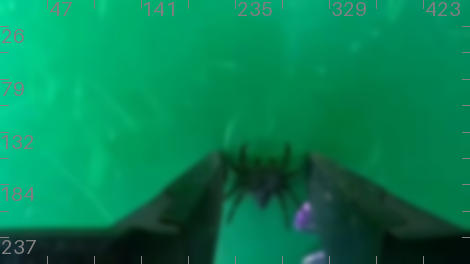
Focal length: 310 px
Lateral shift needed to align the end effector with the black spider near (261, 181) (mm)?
2 mm to the left

